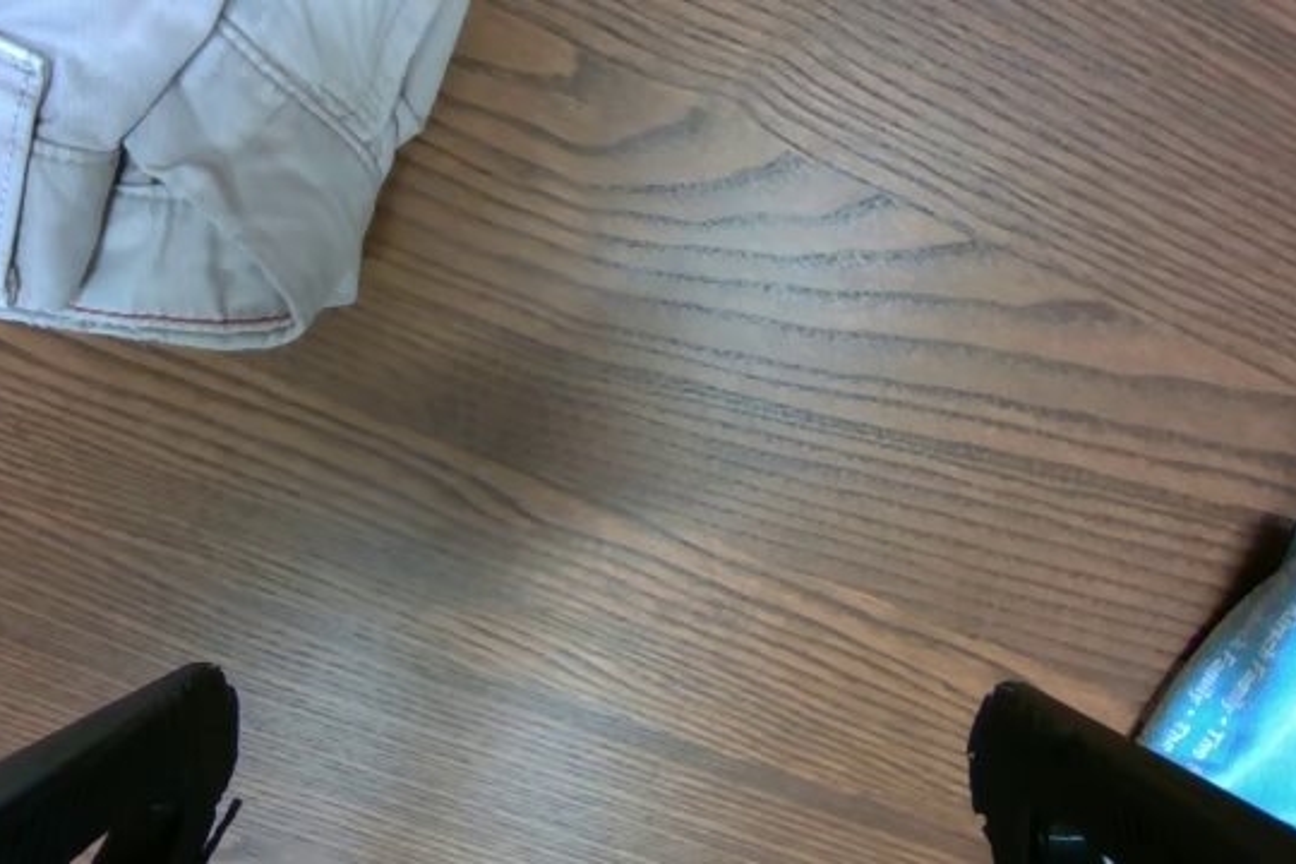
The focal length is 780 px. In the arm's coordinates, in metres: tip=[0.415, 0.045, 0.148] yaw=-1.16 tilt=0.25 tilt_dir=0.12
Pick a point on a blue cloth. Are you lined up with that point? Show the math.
Blue cloth: pixel (1261, 723)
Going straight down, the gripper lands at: (571, 436)
Offset right in the image ≈ 0.235 m
Offset up in the image ≈ -0.097 m
Image right, in the arm's axes = (cos(yaw), sin(yaw)) = (cos(-1.16), sin(-1.16)) = (0.399, -0.917)
Image up, in the arm's axes = (-sin(yaw), cos(yaw)) = (0.917, 0.399)
Move = offset right · image right + offset up · image up = 0.235 · (0.399, -0.917) + (-0.097) · (0.917, 0.399) = (0.005, -0.254) m
New position = tip + move = (0.415, 0.045) + (0.005, -0.254) = (0.420, -0.209) m
Distance to move = √(0.005² + (-0.254)²) = 0.254 m
Lined up (within 0.02 m)? 0.254 ≥ 0.02, so no
